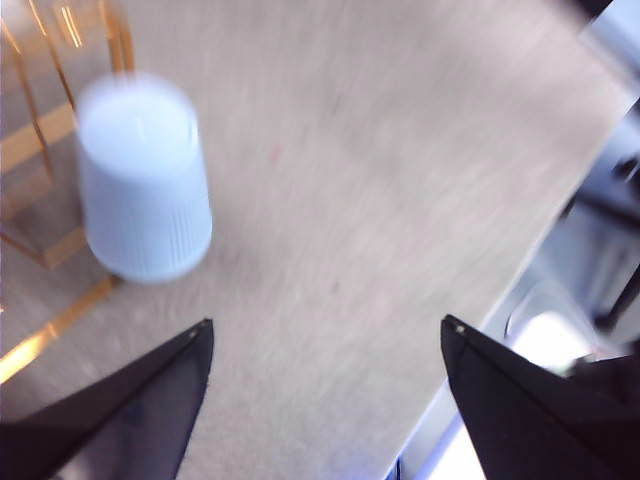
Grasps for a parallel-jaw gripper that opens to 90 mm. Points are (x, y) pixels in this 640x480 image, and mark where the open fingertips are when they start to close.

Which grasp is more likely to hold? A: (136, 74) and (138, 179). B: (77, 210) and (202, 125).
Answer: B

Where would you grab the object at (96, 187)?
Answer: [[62, 185], [219, 169]]

